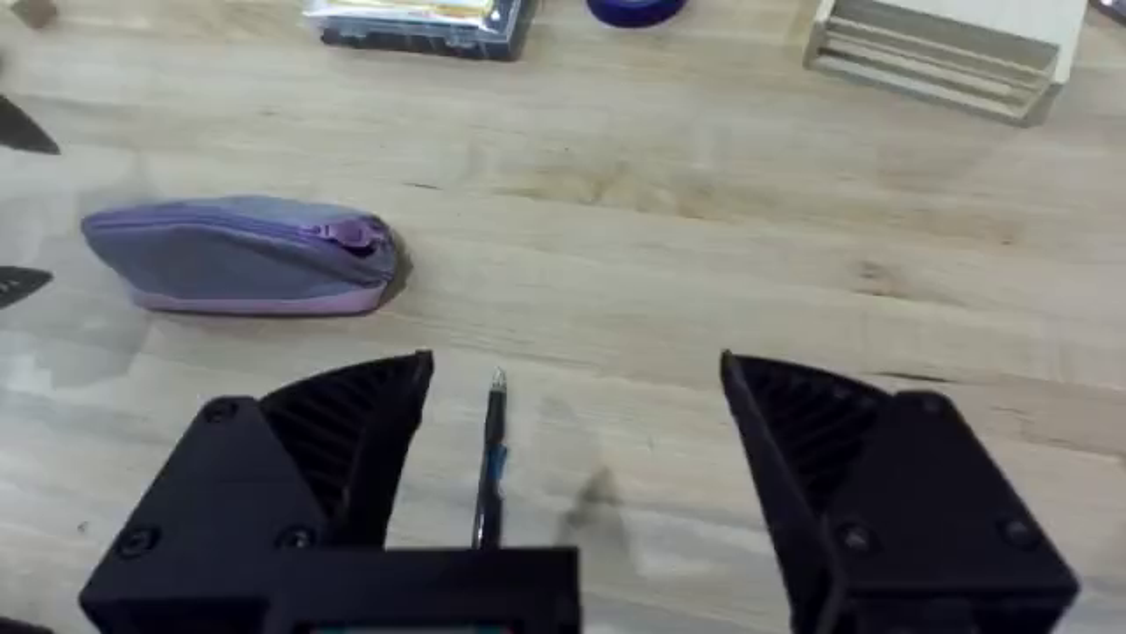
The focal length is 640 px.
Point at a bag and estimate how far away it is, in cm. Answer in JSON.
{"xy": [243, 254], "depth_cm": 45.6}
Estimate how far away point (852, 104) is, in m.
0.536
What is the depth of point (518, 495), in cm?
44.7
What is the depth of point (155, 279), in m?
0.487
